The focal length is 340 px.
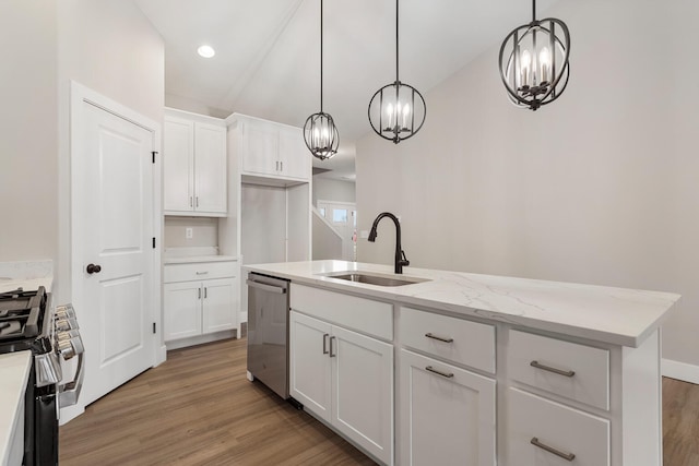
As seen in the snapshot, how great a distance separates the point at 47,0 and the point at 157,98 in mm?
1001

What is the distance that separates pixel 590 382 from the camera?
37.5 inches

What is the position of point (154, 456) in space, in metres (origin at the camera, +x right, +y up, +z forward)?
(-1.03, -1.18, 1.79)

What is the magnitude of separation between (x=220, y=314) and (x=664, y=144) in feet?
14.3

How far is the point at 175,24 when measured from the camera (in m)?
3.05

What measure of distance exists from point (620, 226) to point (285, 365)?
305 centimetres

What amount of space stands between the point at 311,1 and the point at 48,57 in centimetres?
213

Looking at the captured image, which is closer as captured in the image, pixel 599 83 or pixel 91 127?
pixel 91 127

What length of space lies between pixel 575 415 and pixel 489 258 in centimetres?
308

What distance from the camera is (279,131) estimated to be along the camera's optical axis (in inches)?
164

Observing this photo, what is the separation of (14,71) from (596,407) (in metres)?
3.14

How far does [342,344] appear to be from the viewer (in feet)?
5.87

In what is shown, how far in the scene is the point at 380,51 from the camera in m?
3.80

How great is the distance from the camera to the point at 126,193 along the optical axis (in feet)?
8.69

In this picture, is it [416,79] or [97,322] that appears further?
[416,79]

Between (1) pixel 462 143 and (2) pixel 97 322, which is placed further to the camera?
(1) pixel 462 143

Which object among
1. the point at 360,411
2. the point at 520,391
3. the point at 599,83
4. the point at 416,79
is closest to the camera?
the point at 520,391

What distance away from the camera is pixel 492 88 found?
3.88 meters

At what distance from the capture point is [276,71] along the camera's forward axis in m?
3.96

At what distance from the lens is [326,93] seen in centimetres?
442

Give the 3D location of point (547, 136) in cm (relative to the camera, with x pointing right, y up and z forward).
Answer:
(201, 97, 343)

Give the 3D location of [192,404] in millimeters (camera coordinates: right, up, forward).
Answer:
(-1080, -1182, 2340)

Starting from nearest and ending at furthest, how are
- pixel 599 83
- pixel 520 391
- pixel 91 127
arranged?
1. pixel 520 391
2. pixel 91 127
3. pixel 599 83
